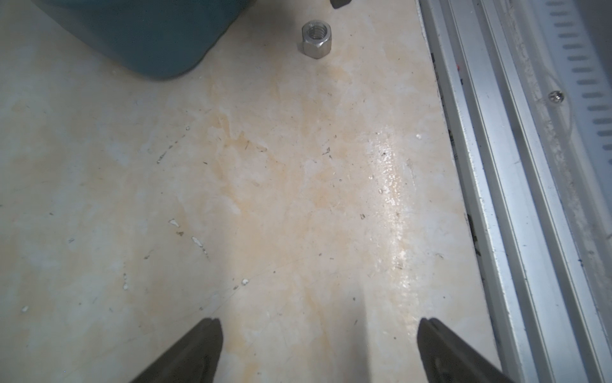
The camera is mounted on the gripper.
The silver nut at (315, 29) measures 2.3 cm across.
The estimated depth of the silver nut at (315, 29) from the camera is 17.5 cm.
